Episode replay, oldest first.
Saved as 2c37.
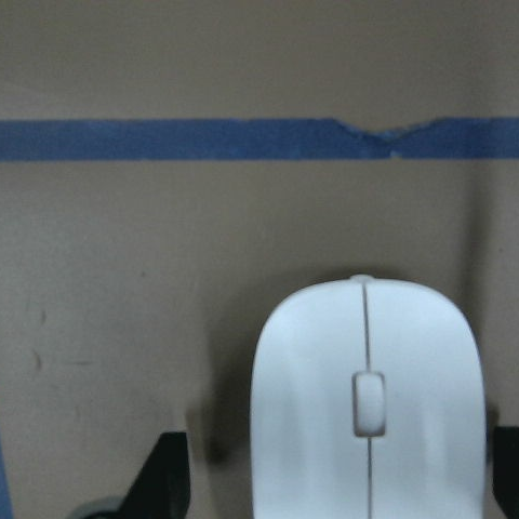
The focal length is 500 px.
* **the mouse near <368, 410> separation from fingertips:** 1.8 in
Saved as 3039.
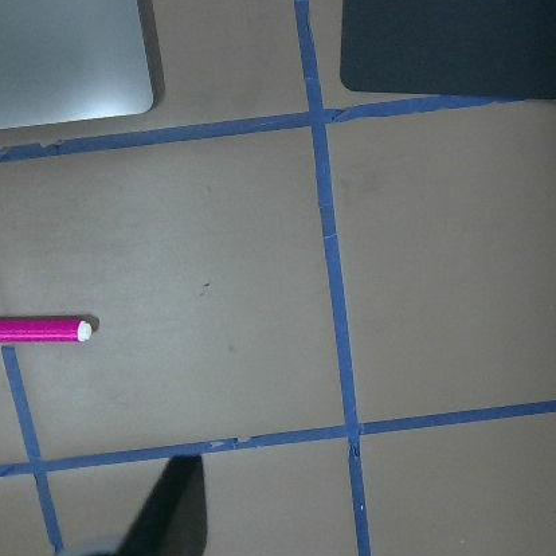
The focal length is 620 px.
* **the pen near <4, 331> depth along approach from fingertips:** 11.2 in
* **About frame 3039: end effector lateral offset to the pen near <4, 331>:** 10.1 in left
